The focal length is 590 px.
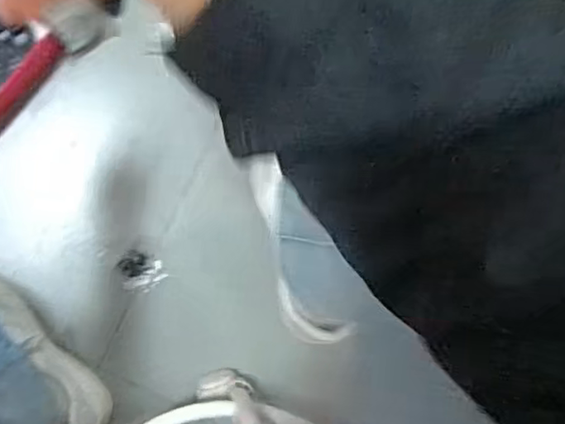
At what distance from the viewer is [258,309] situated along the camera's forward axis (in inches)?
27.53

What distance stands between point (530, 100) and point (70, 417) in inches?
19.66

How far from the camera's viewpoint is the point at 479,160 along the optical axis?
0.646 feet

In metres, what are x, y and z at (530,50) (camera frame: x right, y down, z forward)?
(0.063, -0.042, 0.186)

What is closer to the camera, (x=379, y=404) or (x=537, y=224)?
(x=537, y=224)

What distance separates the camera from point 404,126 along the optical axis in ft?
0.629

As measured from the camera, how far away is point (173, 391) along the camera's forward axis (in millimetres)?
680

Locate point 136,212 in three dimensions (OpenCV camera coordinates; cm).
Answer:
(-16.7, 0.1, 66.1)

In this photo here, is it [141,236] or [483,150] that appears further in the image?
[141,236]

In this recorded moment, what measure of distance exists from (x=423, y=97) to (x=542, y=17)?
3.3cm

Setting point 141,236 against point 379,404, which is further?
point 141,236

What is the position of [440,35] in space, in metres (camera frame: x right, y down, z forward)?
(0.040, -0.047, 0.183)

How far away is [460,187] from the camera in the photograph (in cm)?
20.0

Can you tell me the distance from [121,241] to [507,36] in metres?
0.538

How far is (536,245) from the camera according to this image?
202 mm

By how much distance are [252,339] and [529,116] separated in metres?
0.548

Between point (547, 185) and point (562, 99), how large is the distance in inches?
0.96

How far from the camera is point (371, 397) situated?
0.333 metres

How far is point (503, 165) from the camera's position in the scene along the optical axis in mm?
197

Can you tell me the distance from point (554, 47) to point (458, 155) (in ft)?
0.115

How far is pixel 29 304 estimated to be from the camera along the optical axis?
0.625 m

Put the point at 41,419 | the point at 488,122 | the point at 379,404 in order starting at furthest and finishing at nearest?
1. the point at 41,419
2. the point at 379,404
3. the point at 488,122

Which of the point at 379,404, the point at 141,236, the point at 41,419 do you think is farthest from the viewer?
the point at 141,236
